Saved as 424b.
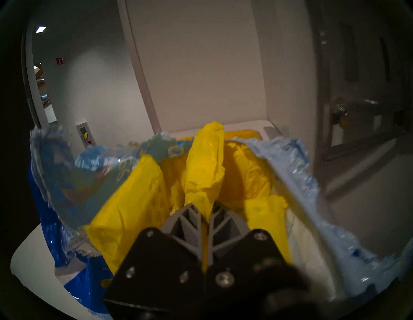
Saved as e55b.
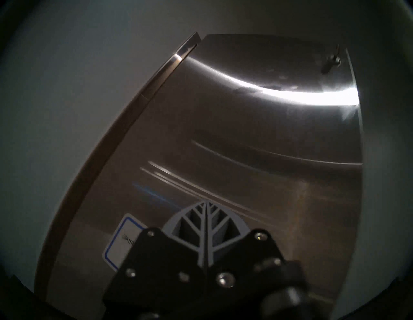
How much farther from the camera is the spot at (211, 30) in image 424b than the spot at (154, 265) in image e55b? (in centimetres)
41.9 centimeters

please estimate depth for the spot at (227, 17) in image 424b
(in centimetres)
Roughly 45.3 centimeters

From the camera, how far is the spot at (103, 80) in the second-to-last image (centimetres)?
Roughly 215.9 centimeters

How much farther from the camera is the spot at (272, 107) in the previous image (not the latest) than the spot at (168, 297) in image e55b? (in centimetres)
43.0 centimeters

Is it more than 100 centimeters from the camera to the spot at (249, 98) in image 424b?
No

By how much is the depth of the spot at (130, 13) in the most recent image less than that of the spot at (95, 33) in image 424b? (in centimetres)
160.7 centimeters

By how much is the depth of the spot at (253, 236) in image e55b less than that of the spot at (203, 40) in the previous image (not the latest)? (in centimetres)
42.3 centimeters

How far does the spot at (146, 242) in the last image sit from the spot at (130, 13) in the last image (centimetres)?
Roughly 34.4 centimeters

